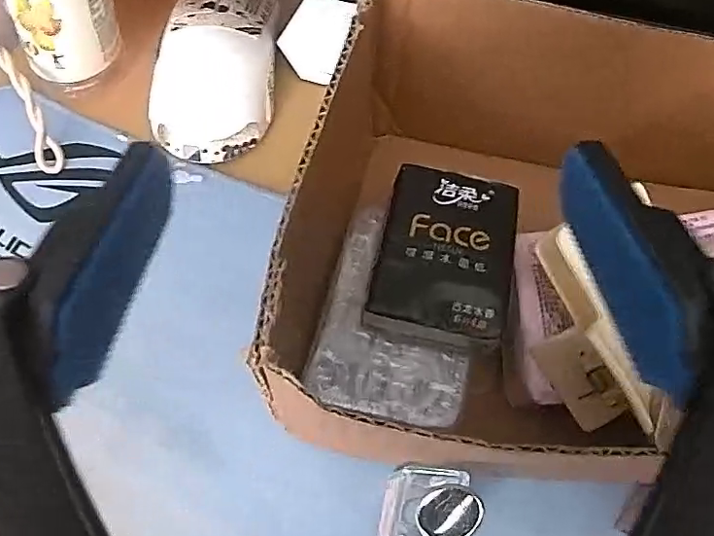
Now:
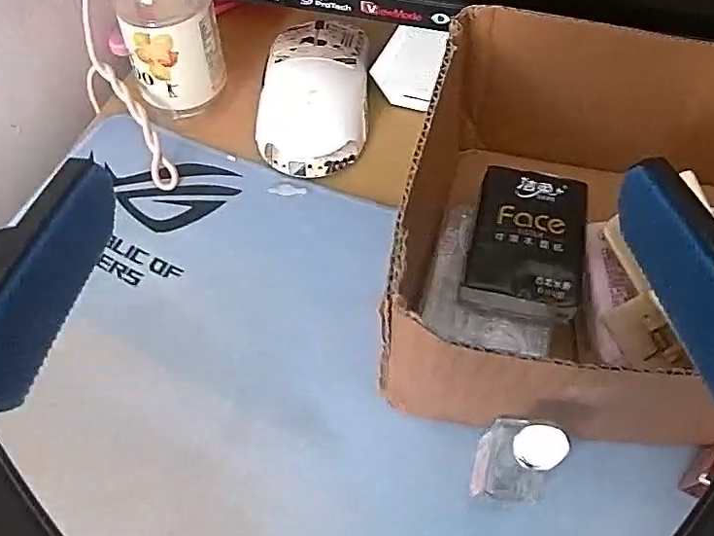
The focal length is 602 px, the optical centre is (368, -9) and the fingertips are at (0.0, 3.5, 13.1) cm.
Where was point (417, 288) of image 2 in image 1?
[315, 307]
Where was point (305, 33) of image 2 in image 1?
out of view
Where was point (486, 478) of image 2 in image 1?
[392, 531]
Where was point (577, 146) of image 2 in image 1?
[509, 138]
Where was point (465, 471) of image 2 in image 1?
[372, 515]
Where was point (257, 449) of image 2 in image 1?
[145, 470]
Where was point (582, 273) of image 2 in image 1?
[508, 297]
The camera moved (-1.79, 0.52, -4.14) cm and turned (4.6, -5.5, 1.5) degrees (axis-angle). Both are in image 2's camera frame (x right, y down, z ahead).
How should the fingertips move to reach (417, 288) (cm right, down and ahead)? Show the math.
Match in image 1: (315, 307)
Lens distortion: noticeable, but triangulation still works here
With the camera's turn undone = (315, 307) rotated by (-4.6, 5.5, -1.5) degrees = (381, 371)
Disparity in y = 371 − 288 = 83 px
Pixels from centre = 371 − (-9) = 380 px
Depth = (focal length × move down − pixels from centre × move ahead) ÷ disparity = (602 × 0.52 − 380 × (-4.14)) ÷ 83 = (313.04 − (-1573.2)) ÷ 83 = 1886.24 ÷ 83 = 22.7 cm
Right of the camera ≈ 2.0 cm
Down from the camera ≈ 12.3 cm
Offset = (right, down, depth) − fingertips = (2.0, 12.3, 22.7) − (0.0, 3.5, 13.1) = (2.0, 8.8, 9.6) cm
Between the fingers? no
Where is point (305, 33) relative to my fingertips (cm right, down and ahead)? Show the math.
Match in image 1: out of view, so can't triangulate
Depth ≈ 37.0 cm
Right of the camera = (x − centre x) × depth ÷ focal length = (305 − 368) × 37.0 ÷ 602 = -3.9 cm
Down from the camera = (y − centre y) × depth ÷ focal length = (33 − (-9)) × 37.0 ÷ 602 = 2.6 cm
Offset = (right, down, depth) − fingertips = (-3.9, 2.6, 37.0) − (0.0, 3.5, 13.1) = (-3.9, -0.9, 23.9) cm
Between the fingers? no
